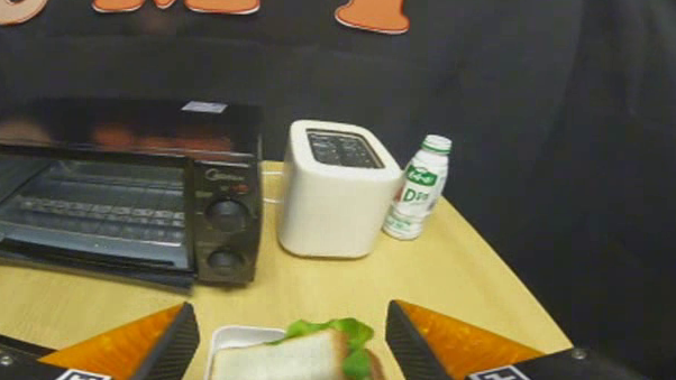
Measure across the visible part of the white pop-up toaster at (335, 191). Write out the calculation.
Physical size ≈ 12.9 cm
Edge pixels: (285, 185), (394, 199)
Size in pixels = √((394 − 285)² + (199 − 185)²) = 110 px
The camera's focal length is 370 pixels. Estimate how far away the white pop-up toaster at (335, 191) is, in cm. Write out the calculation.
Distance from the camera = focal length × physical size ÷ size in pixels = 370 × 12.9 ÷ 110 = 43.4 cm
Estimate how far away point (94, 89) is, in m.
0.786
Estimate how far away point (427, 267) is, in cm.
48.0
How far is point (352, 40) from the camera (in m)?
0.747
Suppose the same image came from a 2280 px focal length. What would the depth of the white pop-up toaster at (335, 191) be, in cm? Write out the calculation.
Distance from the camera = focal length × physical size ÷ size in pixels = 2280 × 12.9 ÷ 110 = 267.4 cm
